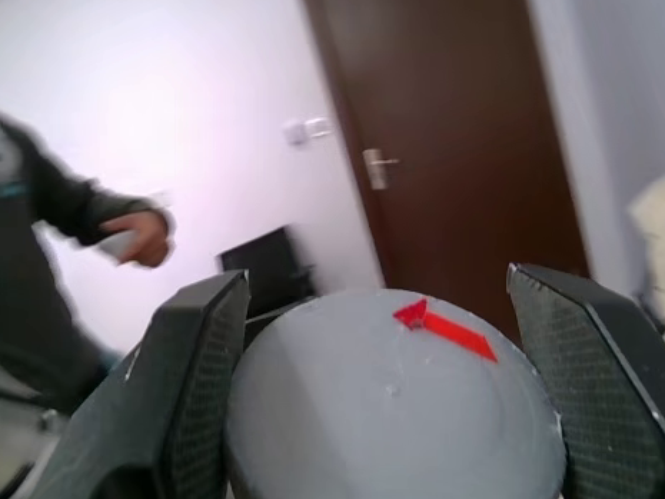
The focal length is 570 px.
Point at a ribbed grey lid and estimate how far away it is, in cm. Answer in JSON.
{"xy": [398, 458], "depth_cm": 7.2}
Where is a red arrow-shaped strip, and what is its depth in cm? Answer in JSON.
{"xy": [418, 318], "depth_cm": 9.0}
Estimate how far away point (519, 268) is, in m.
0.10
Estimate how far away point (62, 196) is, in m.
0.95
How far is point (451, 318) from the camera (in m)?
0.09
